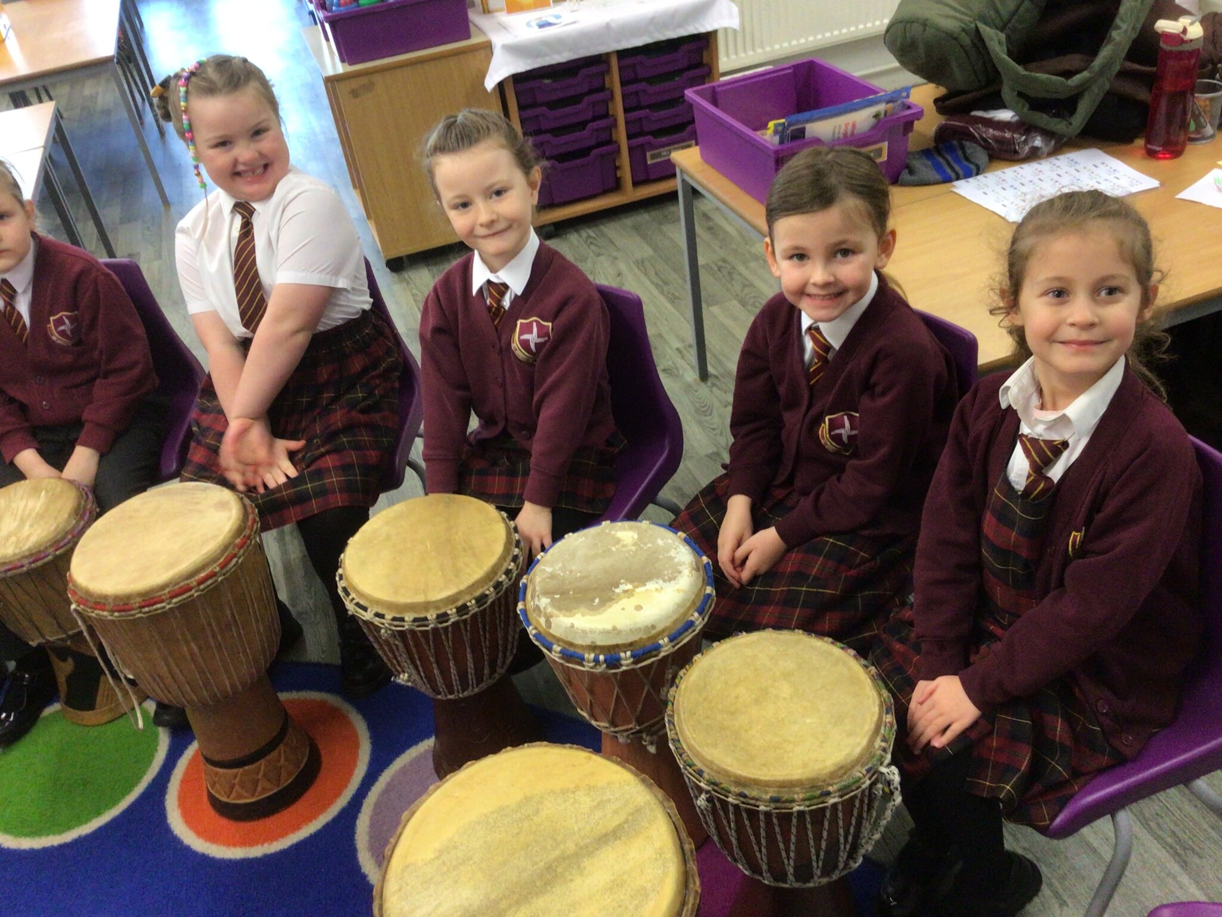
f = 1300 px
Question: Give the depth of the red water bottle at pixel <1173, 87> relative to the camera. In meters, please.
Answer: Around 2.077m.

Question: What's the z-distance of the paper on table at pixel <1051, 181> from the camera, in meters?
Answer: It's roughly 2.098m from the lens.

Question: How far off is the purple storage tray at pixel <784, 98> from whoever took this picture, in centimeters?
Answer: Maybe 237.6cm.

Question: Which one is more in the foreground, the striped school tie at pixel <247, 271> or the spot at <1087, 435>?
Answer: Going with the spot at <1087, 435>.

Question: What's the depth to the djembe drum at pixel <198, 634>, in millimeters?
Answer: Approximately 1772mm.

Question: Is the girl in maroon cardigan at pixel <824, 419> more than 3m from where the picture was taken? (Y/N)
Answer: N.

